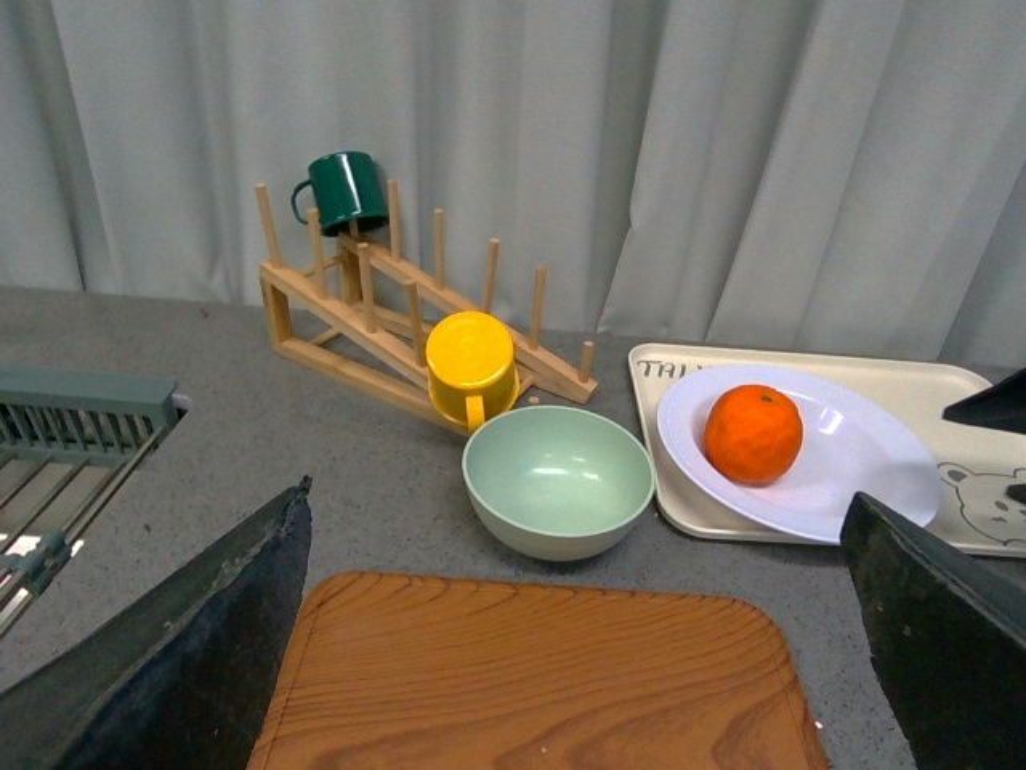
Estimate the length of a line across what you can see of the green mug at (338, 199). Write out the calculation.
Physical size ≈ 7.8 cm
Edges: (334, 153), (342, 233)
Size in pixels = √((342 − 334)² + (233 − 153)²) = 80 px
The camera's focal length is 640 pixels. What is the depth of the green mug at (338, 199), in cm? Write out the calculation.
Distance from the camera = focal length × physical size / size in pixels = 640 × 7.8 / 80 = 62.4 cm
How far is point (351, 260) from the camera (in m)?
0.685
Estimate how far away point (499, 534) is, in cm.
42.9
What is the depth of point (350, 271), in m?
0.692
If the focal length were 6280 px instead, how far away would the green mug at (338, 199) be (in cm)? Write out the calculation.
Distance from the camera = focal length × physical size / size in pixels = 6280 × 7.8 / 80 = 612.3 cm
